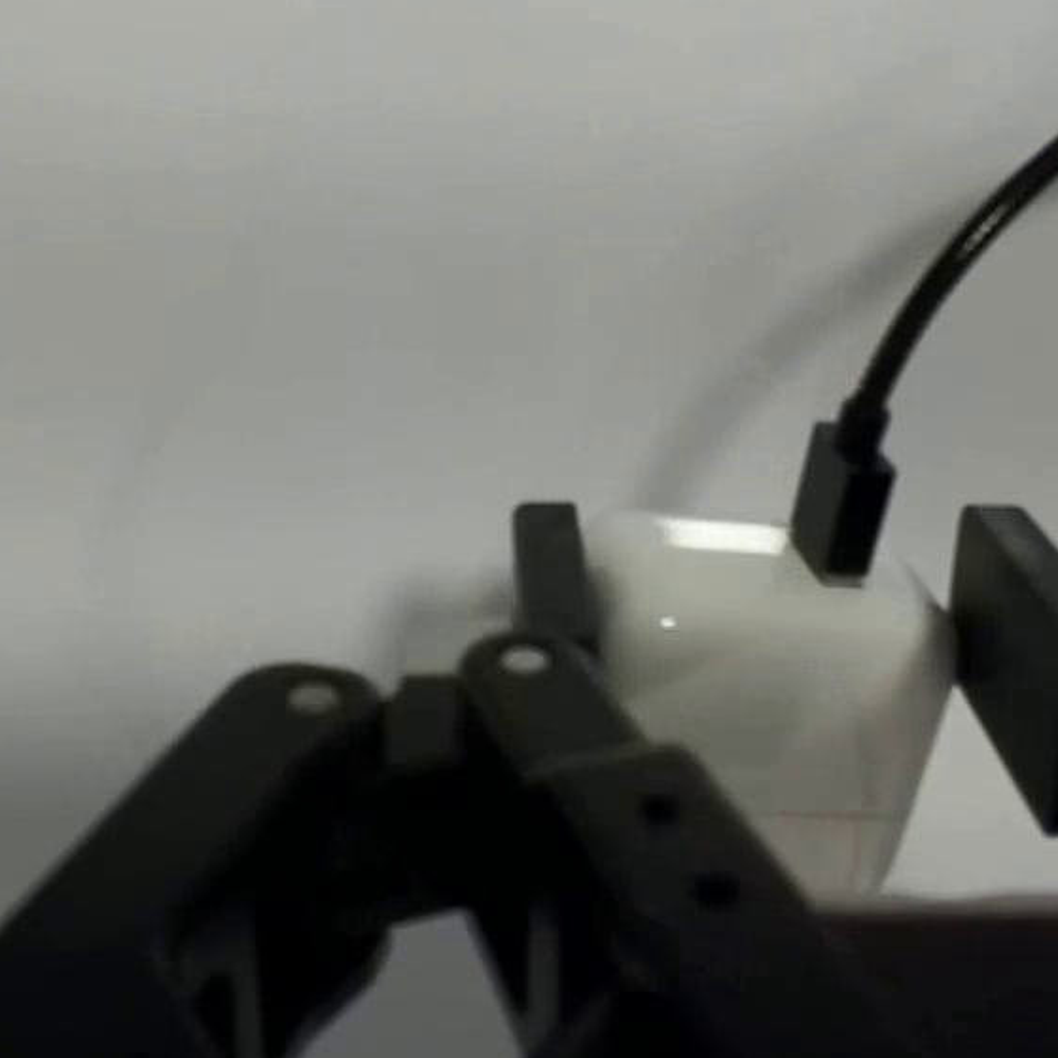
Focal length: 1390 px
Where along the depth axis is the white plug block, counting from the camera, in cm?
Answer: 16.0
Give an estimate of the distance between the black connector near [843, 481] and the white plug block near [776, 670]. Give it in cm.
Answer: 2.3
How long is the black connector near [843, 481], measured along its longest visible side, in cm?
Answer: 1.7
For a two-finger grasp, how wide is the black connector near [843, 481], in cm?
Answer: 1.1
